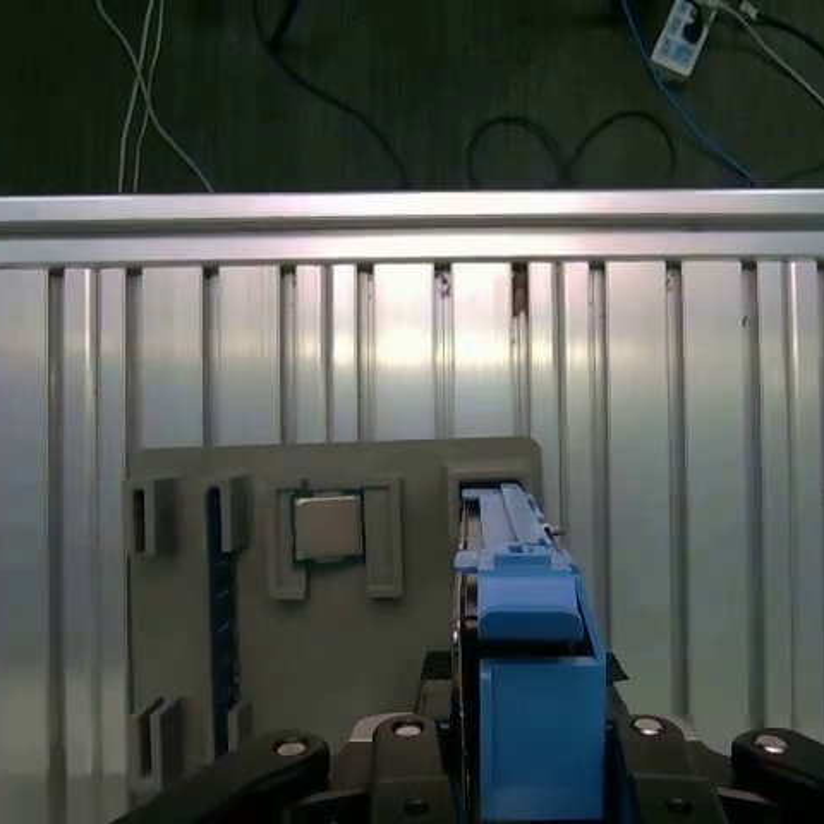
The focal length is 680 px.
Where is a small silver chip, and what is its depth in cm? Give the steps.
Position in the image: (327, 524)
Opposite edges: (328, 493), (328, 562)
Size in pixels = 562 - 493 = 69 px
True size ≈ 3.3 cm
Distance = focal length * true size / size in pixels = 680 * 3.3 / 69 = 32.5 cm
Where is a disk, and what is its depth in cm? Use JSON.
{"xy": [527, 653], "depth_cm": 11.7}
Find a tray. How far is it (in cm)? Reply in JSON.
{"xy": [184, 687], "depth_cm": 33.7}
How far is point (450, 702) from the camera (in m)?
0.13
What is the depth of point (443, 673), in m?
0.14
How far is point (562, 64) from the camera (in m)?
1.21
